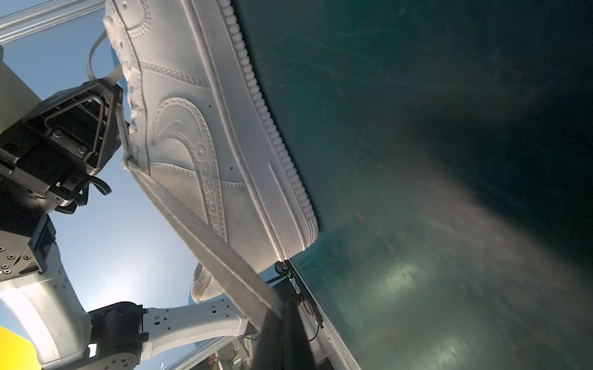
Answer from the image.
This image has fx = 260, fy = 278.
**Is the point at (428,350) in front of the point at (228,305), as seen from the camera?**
yes

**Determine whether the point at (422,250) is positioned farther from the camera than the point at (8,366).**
no

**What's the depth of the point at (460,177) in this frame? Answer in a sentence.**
The depth of the point at (460,177) is 6.6 cm.

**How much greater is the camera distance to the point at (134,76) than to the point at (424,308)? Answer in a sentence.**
Depth-wise, the point at (134,76) exceeds the point at (424,308) by 2.9 cm.

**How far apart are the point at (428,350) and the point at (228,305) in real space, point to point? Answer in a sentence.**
The 3D distance between the point at (428,350) and the point at (228,305) comes to 46.7 cm.

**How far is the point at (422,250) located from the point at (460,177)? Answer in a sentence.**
The distance of the point at (422,250) from the point at (460,177) is about 3.9 cm.

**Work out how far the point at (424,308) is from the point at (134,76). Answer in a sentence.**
The direct distance between the point at (424,308) and the point at (134,76) works out to 19.1 cm.

